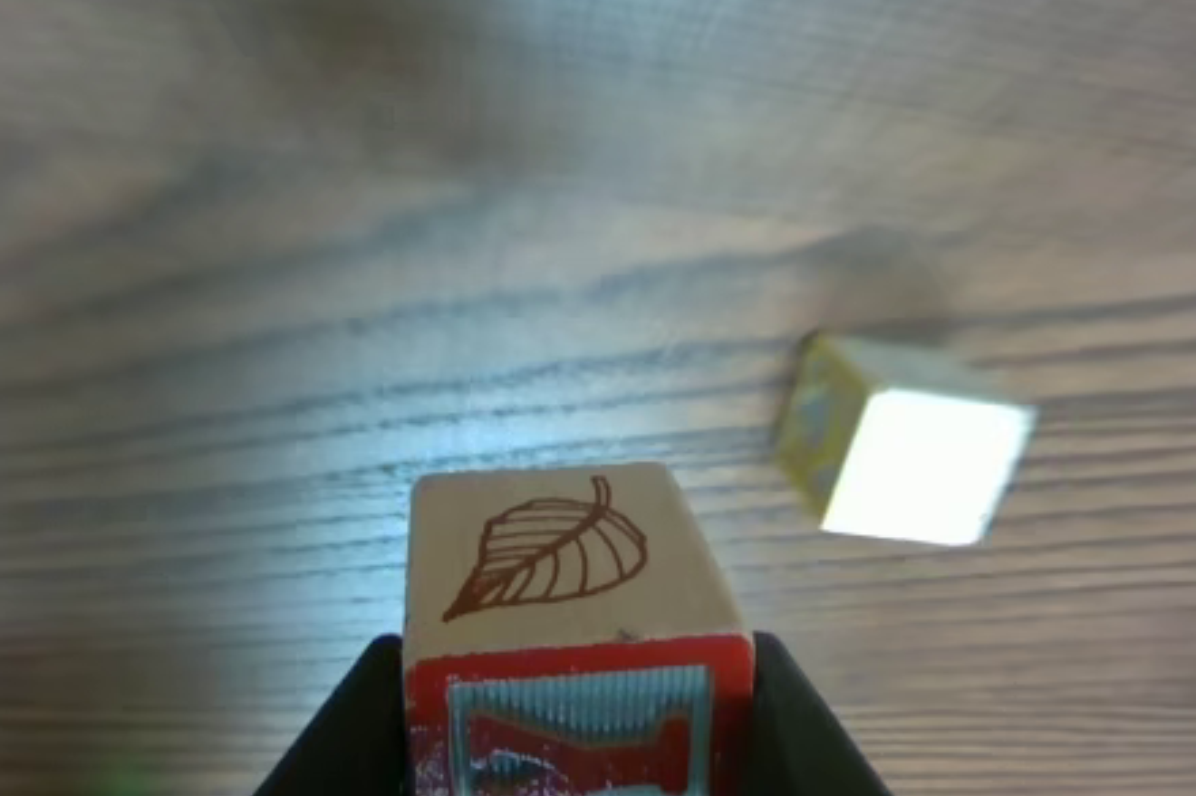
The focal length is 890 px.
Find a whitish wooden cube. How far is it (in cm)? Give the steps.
Pixel: (903, 430)
Edge pixels: (787, 409), (1006, 482)
Size in pixels = √((1006 − 787)² + (482 − 409)²) = 231 px
True size ≈ 4.2 cm
Distance from the camera = focal length × true size ÷ size in pixels = 890 × 4.2 ÷ 231 = 16.2 cm
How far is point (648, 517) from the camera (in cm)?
9.5
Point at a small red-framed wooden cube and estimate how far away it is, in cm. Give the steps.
Pixel: (577, 639)
Edge pixels: (406, 662), (751, 662)
Size in pixels = 751 − 406 = 345 px
True size ≈ 3.0 cm
Distance from the camera = focal length × true size ÷ size in pixels = 890 × 3.0 ÷ 345 = 7.7 cm
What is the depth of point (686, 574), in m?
0.086
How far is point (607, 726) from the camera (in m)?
0.079
